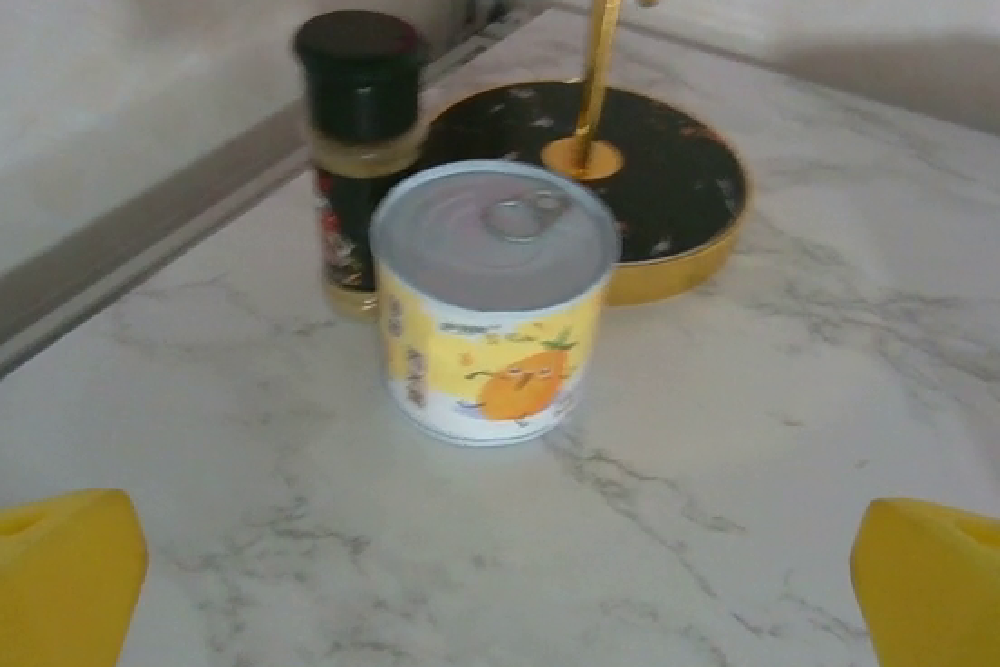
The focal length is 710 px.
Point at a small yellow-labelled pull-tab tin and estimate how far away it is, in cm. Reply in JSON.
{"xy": [493, 323], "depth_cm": 19.8}
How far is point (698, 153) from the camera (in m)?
0.334
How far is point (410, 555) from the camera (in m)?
0.207
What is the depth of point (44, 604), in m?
0.077
